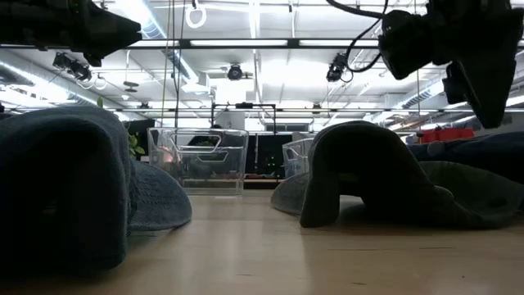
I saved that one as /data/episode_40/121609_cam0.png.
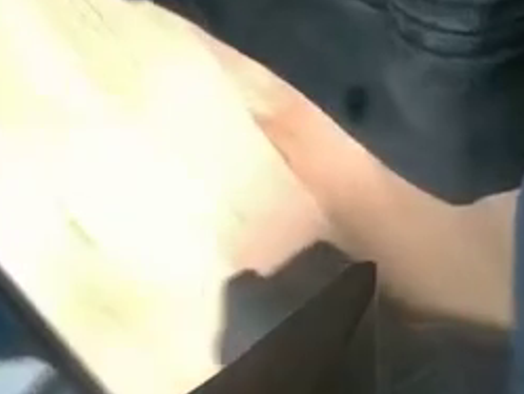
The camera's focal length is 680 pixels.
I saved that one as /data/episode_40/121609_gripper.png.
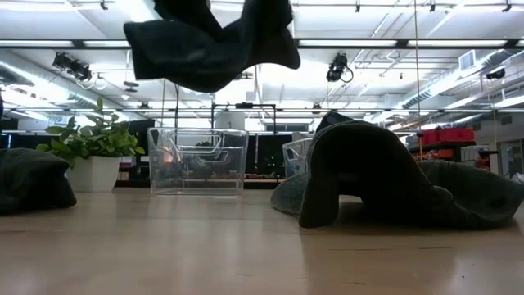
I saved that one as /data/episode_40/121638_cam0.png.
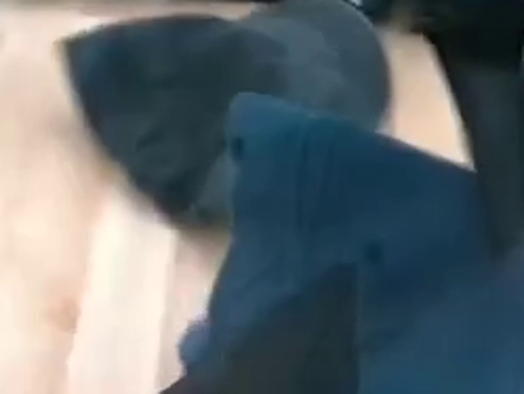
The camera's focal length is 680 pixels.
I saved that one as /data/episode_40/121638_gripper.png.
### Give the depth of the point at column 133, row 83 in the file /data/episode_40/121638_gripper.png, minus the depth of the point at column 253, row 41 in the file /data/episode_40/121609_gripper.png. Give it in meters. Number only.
0.249

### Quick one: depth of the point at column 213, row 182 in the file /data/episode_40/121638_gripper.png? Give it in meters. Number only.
0.403

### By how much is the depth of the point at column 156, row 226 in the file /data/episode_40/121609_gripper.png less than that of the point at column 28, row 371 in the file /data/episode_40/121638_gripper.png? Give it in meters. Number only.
0.124

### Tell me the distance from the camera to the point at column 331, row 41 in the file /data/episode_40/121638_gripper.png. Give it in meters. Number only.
0.463

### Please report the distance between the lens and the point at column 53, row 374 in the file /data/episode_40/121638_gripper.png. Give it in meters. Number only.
0.381

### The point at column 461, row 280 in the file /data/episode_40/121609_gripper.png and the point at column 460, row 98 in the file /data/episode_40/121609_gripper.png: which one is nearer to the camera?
point at column 460, row 98 in the file /data/episode_40/121609_gripper.png

